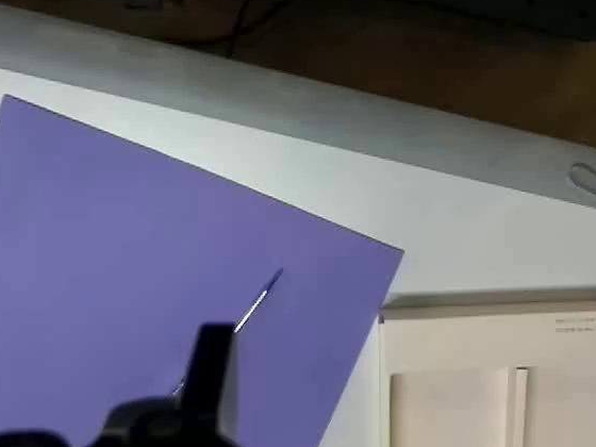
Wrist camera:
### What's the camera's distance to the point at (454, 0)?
0.44 m

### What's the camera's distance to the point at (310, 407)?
0.52 m

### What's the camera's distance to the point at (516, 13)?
0.44 m

